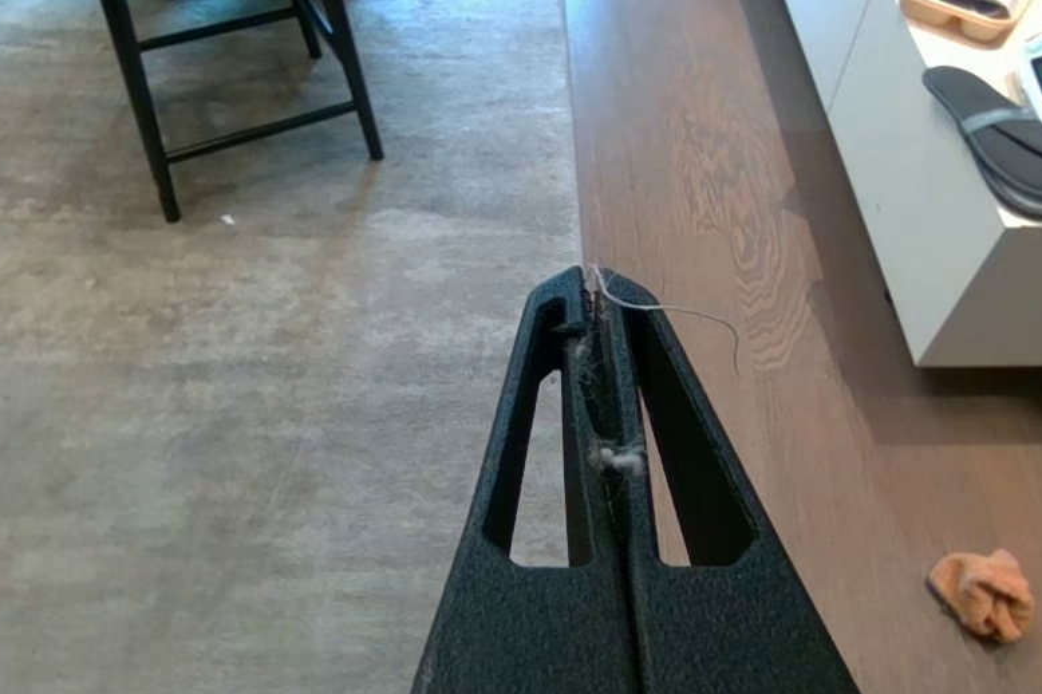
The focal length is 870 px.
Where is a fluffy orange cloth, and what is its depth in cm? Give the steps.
Pixel: (975, 582)
Opposite edges: (959, 618), (1018, 564)
Apparent size = √((1018 - 959)² + (618 - 564)²) = 80 px
Actual size ≈ 10.5 cm
Depth = focal length · actual size / apparent size = 870 · 10.5 / 80 = 114.2 cm
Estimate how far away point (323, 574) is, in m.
1.197
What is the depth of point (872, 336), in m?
1.455
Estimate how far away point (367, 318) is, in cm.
146.7
